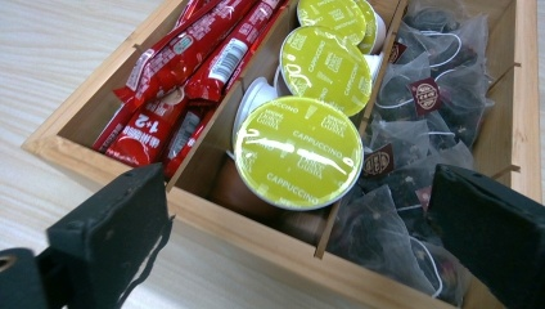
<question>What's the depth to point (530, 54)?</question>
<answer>158mm.</answer>
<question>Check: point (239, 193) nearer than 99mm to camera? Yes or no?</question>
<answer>No.</answer>
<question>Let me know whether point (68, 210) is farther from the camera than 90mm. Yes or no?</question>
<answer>Yes.</answer>
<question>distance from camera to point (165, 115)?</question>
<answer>160mm.</answer>
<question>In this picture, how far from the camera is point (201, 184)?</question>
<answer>147mm.</answer>
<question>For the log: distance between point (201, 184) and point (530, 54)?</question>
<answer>198mm.</answer>
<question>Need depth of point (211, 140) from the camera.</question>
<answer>144mm.</answer>
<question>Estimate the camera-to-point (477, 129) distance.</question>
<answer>154mm.</answer>
